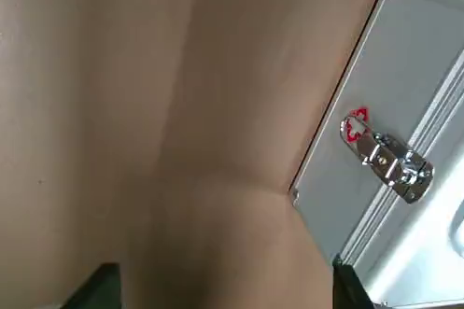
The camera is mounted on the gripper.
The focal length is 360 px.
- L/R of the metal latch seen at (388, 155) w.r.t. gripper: right
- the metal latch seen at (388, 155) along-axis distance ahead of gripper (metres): 0.12
